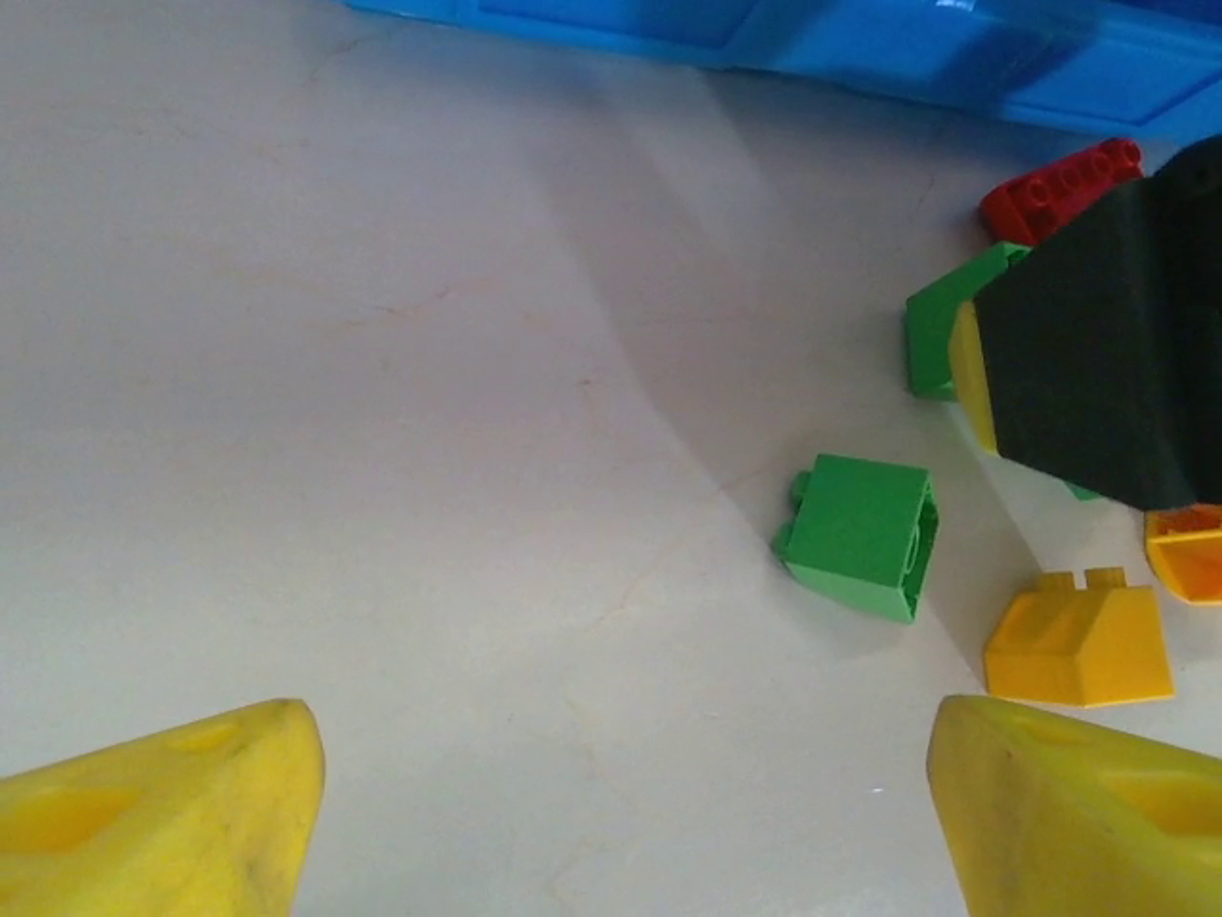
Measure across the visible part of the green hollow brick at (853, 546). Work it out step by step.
Actual size ≈ 3.7 cm
Edges: (838, 600), (877, 462)
Apparent size = √((877 - 838)² + (600 - 462)²) = 143 px
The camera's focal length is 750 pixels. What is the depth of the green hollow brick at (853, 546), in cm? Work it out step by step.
Distance = focal length · actual size / apparent size = 750 · 3.7 / 143 = 19.4 cm
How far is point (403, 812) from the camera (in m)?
0.16
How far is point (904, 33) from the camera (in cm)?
19.3
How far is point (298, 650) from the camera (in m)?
0.16
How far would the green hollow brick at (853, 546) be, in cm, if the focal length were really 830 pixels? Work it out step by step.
Distance = focal length · actual size / apparent size = 830 · 3.7 / 143 = 21.5 cm
